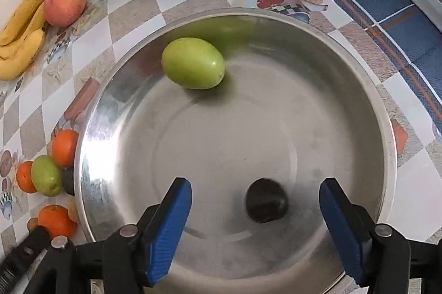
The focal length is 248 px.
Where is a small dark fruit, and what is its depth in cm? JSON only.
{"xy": [266, 200], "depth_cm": 14.2}
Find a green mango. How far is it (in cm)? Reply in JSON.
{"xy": [193, 62], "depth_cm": 17.0}
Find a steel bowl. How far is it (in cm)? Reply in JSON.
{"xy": [383, 124], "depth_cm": 13.4}
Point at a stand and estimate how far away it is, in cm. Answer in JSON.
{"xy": [437, 12], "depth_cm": 18.1}
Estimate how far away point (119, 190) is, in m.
0.178
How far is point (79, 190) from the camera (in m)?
0.155
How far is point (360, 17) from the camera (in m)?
0.197
